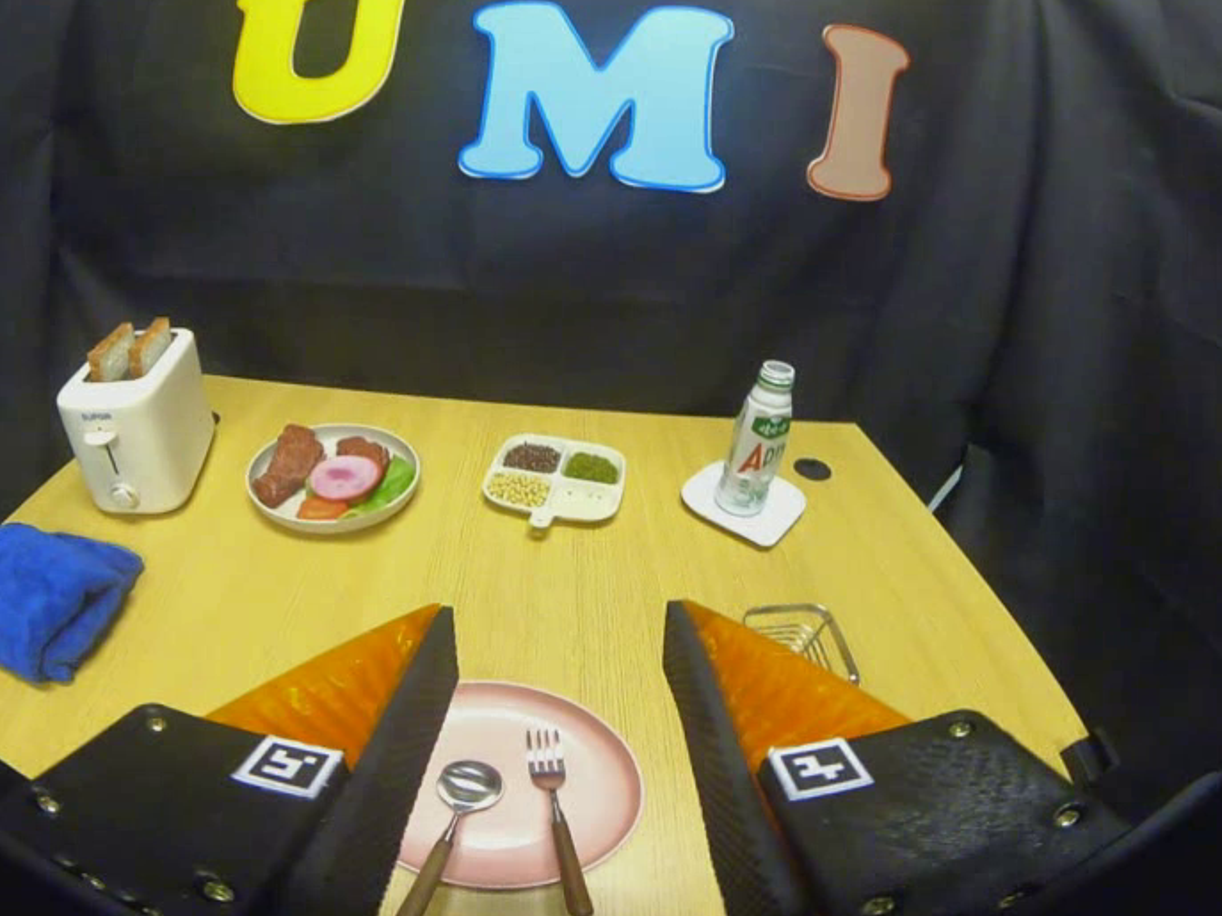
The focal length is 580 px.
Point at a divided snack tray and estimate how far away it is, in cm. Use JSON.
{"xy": [534, 491], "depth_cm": 61.3}
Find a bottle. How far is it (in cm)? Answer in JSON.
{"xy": [763, 420], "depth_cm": 58.1}
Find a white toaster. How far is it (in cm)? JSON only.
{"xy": [139, 420], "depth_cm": 42.3}
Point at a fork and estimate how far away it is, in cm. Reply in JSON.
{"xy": [541, 740], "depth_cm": 32.1}
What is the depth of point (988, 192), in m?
0.709
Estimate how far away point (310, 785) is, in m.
0.057
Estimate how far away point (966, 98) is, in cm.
65.0
